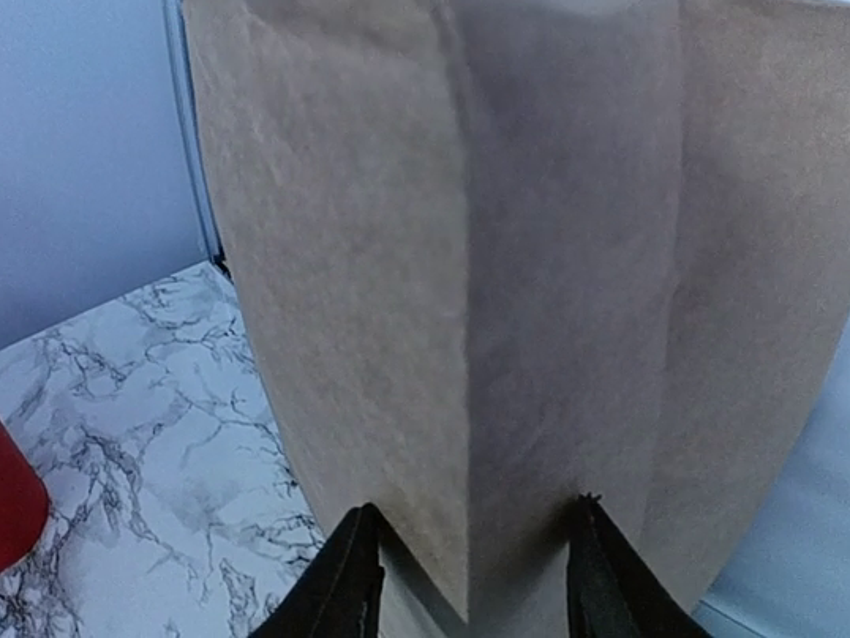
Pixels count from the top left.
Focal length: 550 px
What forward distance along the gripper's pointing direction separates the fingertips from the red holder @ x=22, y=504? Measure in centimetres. 10.2 cm
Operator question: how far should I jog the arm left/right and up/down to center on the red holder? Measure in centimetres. left 31.3 cm and down 18.6 cm
